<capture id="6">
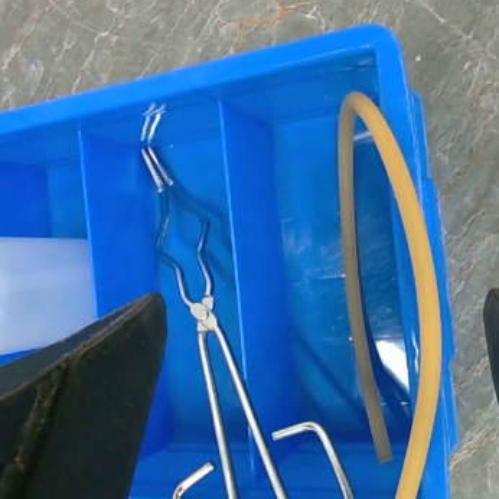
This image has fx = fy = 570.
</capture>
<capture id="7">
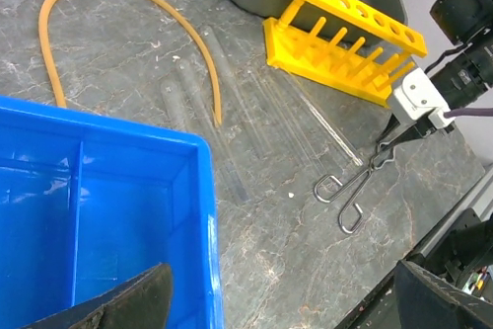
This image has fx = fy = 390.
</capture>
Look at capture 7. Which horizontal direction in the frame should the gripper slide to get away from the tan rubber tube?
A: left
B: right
B
